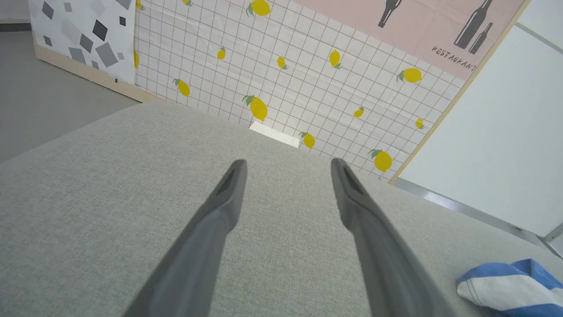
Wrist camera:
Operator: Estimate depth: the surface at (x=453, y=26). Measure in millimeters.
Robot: 678 mm
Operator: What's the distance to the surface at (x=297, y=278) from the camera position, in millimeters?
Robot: 206 mm
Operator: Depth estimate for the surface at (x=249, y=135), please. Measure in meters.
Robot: 0.41 m
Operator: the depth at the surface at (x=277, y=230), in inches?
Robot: 10 in
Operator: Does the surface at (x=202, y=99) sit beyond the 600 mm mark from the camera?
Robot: Yep
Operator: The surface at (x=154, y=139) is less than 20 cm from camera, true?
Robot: Nope
